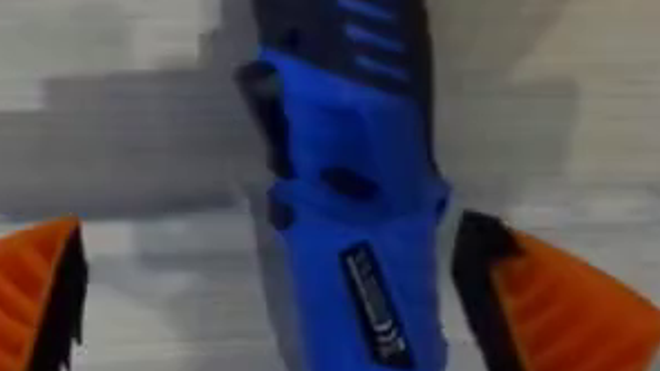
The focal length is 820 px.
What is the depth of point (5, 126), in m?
0.24
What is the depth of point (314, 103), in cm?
21.7
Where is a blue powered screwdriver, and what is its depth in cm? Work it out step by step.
Location: (334, 86)
Opposite edges: (274, 171), (429, 151)
Span in the image = √((429 − 274)² + (171 − 151)²) = 156 px
True span ≈ 4.3 cm
Depth = focal length × true span ÷ span in the image = 820 × 4.3 ÷ 156 = 22.6 cm
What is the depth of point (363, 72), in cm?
21.1
